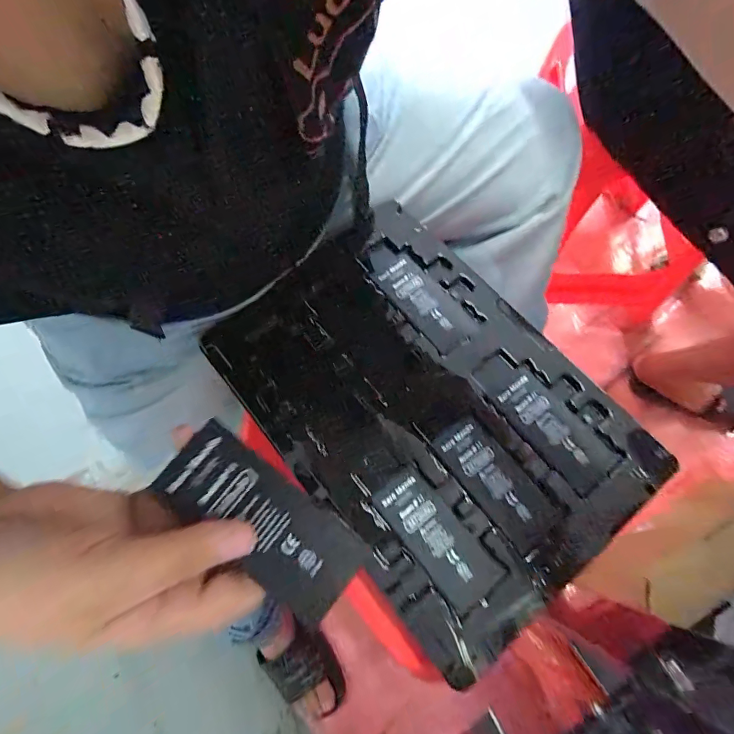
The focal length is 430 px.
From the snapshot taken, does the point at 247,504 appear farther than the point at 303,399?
No

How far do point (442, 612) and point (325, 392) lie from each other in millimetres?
180

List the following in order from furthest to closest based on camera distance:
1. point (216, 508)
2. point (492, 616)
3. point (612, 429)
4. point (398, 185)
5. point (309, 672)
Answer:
point (309, 672)
point (398, 185)
point (612, 429)
point (492, 616)
point (216, 508)

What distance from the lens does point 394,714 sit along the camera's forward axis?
724mm

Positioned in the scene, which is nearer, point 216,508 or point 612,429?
point 216,508

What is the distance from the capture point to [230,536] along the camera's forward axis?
0.613ft

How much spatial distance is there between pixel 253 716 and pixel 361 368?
882mm

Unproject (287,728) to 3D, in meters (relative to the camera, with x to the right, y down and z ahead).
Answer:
(-0.134, 0.605, 0.723)

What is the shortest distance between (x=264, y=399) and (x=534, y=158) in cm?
36.3

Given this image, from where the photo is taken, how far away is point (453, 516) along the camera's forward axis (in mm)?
316

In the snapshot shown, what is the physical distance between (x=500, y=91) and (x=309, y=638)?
2.638 feet

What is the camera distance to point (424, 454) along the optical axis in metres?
0.331

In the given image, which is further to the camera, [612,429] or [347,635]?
[347,635]

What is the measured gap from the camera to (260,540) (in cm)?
19.5

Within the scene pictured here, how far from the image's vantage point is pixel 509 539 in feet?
1.015

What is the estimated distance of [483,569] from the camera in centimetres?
30.3

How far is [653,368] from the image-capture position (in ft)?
2.921

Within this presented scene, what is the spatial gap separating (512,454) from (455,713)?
2.045 ft

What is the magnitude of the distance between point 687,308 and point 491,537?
86.6 cm

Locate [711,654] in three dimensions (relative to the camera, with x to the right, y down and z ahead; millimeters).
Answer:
(182, 152, 227)

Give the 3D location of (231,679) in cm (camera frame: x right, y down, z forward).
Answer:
(-27.4, 62.8, 86.8)

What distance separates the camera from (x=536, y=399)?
34.0 centimetres

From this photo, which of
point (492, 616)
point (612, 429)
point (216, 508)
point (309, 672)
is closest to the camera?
point (216, 508)
